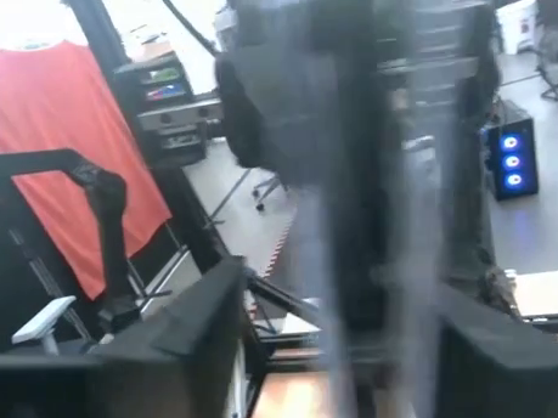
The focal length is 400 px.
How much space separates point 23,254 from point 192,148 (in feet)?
7.573

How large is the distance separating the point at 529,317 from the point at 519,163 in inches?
78.36

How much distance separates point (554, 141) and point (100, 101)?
10.124 ft

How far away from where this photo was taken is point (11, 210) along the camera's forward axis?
6.778ft

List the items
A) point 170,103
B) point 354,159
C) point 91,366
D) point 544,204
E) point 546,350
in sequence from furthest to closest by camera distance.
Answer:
point 544,204 → point 170,103 → point 354,159 → point 546,350 → point 91,366

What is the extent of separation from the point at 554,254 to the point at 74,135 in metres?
2.648

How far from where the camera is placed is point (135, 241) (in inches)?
103.61

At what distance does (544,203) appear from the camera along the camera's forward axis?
2.151 meters

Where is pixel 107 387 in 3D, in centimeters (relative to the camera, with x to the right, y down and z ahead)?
(-1.7, 1.8, 3.9)

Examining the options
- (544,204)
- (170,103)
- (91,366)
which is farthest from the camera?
(544,204)

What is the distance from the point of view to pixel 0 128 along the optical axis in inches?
80.13

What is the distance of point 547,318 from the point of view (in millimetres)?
569

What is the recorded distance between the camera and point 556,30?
12.486ft

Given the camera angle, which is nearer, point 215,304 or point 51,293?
point 215,304

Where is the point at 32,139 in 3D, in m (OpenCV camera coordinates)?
(-1.363, -0.386, 2.154)

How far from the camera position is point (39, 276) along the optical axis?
2127 mm

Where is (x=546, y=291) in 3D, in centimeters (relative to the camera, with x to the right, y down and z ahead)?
(43.1, 13.2, 62.7)

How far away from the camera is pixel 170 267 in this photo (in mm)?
2825

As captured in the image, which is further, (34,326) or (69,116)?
(69,116)

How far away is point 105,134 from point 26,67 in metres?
0.552

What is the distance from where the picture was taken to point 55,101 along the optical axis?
2.290m

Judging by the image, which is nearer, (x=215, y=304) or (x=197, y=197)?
(x=215, y=304)

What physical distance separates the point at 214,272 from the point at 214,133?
138mm
